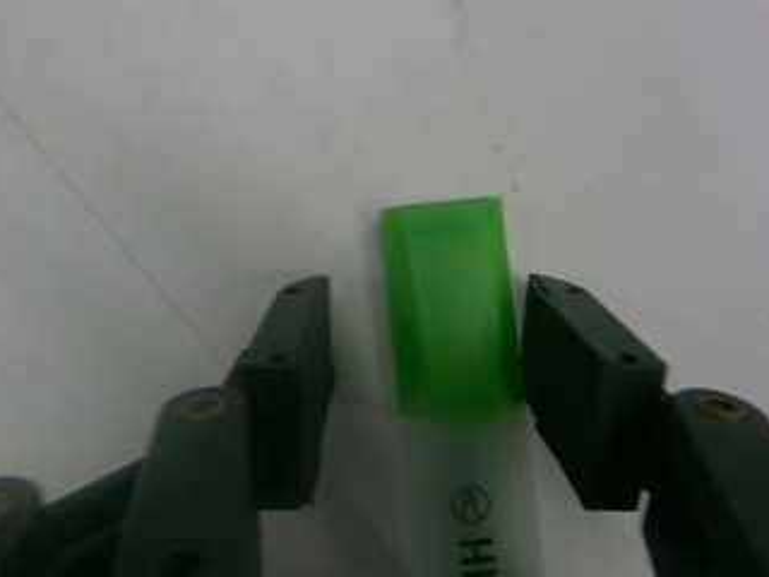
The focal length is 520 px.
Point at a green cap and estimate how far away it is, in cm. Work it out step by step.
Location: (443, 236)
Edges: (439, 202), (463, 424)
Size in pixels = sqrt((463 - 439)**2 + (424 - 202)**2) = 223 px
Actual size ~ 4.1 cm
Depth = focal length * actual size / size in pixels = 520 * 4.1 / 223 = 9.6 cm
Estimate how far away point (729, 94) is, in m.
0.11
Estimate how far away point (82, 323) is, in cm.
11.1
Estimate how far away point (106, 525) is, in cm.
6.0
